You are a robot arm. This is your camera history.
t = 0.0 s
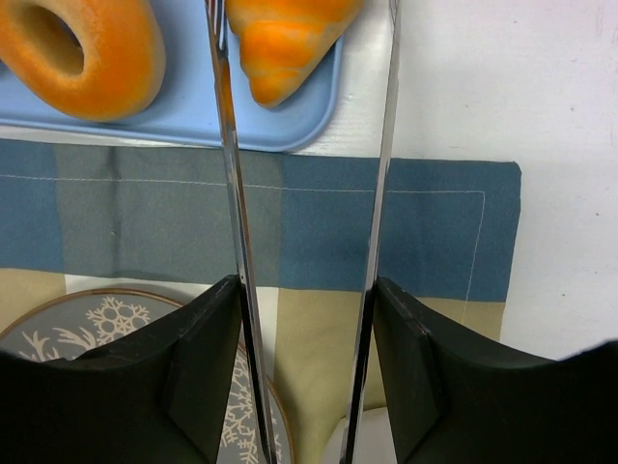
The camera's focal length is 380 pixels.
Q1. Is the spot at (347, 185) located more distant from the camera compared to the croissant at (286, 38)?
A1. Yep

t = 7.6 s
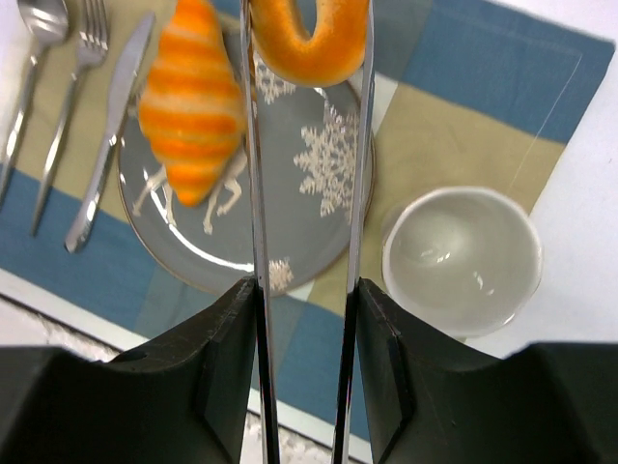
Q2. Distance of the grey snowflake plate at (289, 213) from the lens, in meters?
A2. 0.317 m

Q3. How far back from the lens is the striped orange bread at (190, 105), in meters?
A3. 0.265 m

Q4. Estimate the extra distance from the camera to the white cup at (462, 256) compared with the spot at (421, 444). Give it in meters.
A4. 0.233 m

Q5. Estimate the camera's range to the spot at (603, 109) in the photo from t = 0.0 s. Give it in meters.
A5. 0.212 m

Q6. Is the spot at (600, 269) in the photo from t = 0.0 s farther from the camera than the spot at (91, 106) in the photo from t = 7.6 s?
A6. Nope

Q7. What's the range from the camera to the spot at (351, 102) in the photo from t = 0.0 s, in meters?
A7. 0.220 m

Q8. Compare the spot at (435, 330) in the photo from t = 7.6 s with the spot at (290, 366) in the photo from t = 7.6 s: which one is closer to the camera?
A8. The spot at (435, 330) in the photo from t = 7.6 s

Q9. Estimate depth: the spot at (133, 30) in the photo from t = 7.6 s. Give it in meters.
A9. 0.322 m

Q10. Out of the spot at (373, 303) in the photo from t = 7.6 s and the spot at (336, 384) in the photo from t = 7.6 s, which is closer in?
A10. The spot at (373, 303) in the photo from t = 7.6 s

